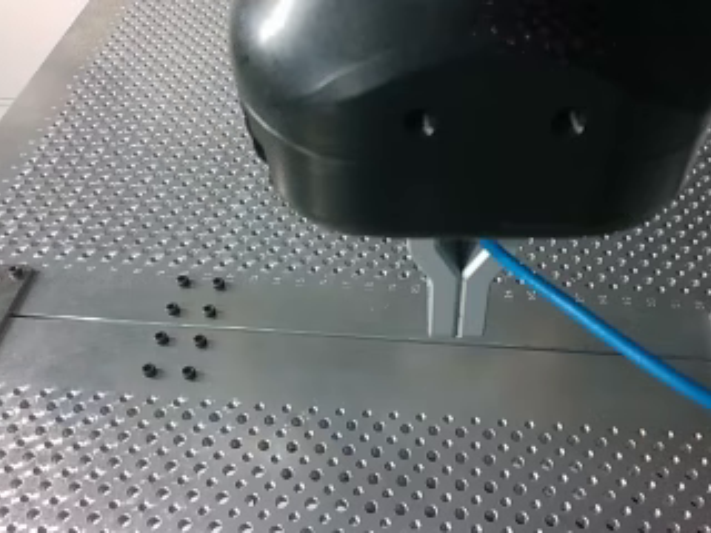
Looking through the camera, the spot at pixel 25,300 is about 22.9 in away.
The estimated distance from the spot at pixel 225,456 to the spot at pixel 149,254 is 8.5 in.
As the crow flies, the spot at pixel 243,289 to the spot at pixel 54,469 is 7.6 in.
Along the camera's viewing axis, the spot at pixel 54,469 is 18.8 in out.
